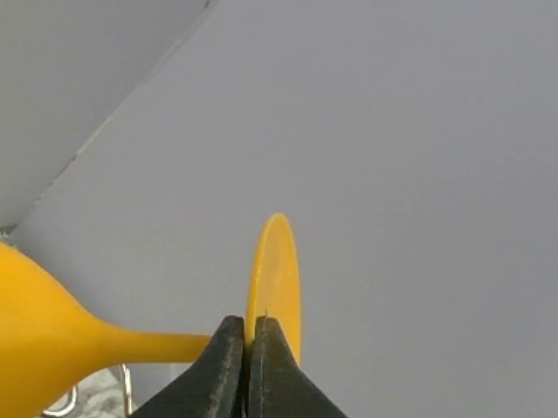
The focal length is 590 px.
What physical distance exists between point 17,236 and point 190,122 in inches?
12.15

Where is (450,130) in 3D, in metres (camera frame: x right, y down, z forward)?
(0.171, -0.078, 0.599)

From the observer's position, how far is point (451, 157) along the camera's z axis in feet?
1.98

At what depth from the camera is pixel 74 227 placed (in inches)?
30.36

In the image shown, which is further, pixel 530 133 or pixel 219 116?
pixel 219 116

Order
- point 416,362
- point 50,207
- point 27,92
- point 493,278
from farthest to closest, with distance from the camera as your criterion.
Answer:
1. point 50,207
2. point 416,362
3. point 493,278
4. point 27,92

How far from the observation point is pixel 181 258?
0.72 m

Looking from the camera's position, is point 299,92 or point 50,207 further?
point 50,207

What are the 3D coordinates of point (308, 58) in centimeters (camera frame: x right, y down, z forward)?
(3.1, -15.9, 63.9)

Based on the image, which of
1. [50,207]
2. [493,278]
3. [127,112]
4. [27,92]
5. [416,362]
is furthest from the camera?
[50,207]

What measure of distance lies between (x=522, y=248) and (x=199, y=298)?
37.4cm

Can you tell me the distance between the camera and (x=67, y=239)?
2.551 ft

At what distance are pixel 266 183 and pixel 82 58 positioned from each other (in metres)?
0.23

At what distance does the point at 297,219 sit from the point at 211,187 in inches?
4.35

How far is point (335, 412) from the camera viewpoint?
0.277 feet

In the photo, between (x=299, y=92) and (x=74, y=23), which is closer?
(x=74, y=23)

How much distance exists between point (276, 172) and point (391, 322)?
20.9 cm

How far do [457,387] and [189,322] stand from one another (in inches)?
12.95

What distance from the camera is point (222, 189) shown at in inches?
27.32

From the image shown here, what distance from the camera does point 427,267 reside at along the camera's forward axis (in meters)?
0.62

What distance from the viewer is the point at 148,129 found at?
2.343 feet

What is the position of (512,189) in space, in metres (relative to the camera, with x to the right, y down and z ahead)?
(0.230, -0.019, 0.585)

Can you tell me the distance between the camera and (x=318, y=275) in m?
0.67
